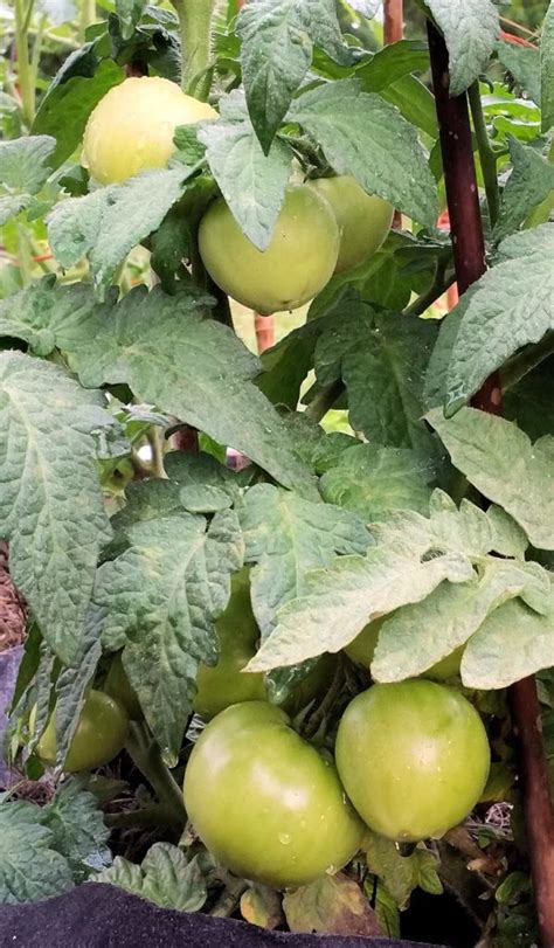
the unripe tomato near 268,800 - width ... 0.080 meters
distance camera to the tomato leaf near 168,611 ... 0.604 meters
the unripe tomato near 268,800 depth (from camera) ... 0.632 meters
